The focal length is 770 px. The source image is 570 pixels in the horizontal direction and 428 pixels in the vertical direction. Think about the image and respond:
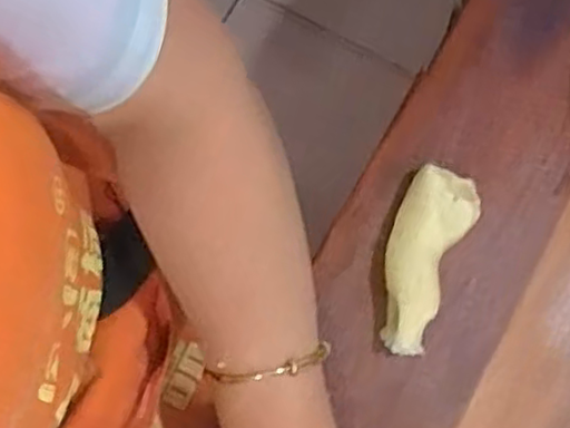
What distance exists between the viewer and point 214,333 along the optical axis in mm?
371

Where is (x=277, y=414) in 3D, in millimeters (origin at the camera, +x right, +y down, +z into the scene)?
(-4, 101, 389)

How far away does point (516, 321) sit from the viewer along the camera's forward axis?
1.525ft

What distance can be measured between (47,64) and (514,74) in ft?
1.03

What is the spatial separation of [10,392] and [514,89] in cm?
34.8

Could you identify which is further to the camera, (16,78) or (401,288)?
(401,288)

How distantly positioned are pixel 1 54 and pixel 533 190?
1.089ft

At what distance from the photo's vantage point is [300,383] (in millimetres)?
393

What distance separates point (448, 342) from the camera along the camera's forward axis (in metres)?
0.46

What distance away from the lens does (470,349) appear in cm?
46.0

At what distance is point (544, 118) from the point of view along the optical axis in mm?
474

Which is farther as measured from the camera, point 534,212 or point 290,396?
point 534,212

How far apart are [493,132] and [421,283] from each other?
0.11 m

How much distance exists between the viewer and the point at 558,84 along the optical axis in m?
0.47

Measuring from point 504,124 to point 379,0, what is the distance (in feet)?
3.77

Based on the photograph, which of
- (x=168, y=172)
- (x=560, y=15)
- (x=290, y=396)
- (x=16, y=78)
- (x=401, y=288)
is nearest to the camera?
(x=16, y=78)

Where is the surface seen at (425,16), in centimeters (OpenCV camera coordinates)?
(28.3, -39.8, 153.6)

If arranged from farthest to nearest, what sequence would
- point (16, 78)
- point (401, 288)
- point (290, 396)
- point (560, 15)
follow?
point (560, 15)
point (401, 288)
point (290, 396)
point (16, 78)

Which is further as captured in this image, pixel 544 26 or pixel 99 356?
pixel 544 26

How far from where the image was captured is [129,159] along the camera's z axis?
348mm

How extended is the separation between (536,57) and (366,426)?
9.88 inches

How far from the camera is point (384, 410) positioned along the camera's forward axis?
1.481 ft

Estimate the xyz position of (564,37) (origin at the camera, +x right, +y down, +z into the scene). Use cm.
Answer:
(17.6, -11.1, 47.7)
